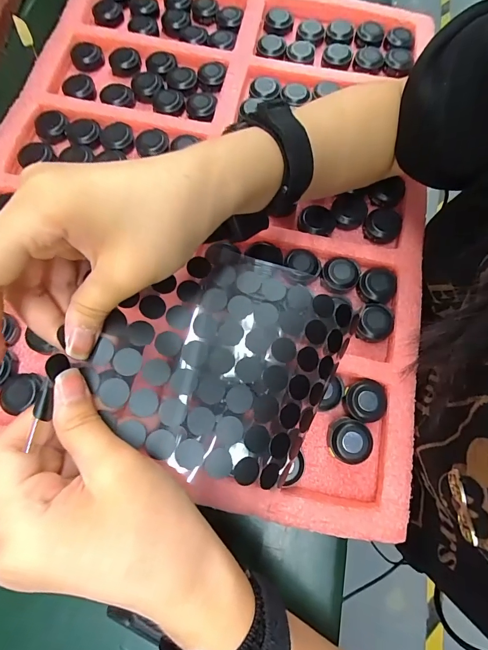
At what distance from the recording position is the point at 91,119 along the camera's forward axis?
1.058ft

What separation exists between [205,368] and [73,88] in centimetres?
31.8

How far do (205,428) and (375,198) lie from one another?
24.8cm

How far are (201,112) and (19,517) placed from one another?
0.339m

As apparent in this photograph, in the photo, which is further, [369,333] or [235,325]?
[369,333]

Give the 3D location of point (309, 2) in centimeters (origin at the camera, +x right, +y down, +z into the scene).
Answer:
(7.0, -34.2, 36.8)

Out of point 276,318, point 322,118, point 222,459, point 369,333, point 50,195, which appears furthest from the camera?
point 369,333

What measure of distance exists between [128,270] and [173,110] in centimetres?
25.9

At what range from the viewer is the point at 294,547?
0.246 m

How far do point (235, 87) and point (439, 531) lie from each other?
411 millimetres

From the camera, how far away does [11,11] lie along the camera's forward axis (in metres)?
0.381

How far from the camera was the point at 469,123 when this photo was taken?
0.200 meters

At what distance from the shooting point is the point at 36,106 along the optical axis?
1.048 feet

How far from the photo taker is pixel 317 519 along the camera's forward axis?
0.218 metres

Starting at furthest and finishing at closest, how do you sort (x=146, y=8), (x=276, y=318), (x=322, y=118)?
(x=146, y=8), (x=322, y=118), (x=276, y=318)

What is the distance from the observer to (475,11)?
0.676 ft

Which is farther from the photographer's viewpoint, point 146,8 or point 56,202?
point 146,8

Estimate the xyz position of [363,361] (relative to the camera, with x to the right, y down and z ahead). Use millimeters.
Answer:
(87, 27, 252)

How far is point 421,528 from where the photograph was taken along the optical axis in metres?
0.251

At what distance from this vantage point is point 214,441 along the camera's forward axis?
0.554ft

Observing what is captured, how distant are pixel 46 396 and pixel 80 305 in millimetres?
40

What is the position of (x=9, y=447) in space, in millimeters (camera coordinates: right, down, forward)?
(-89, 46, 131)

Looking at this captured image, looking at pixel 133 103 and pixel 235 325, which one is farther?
pixel 133 103
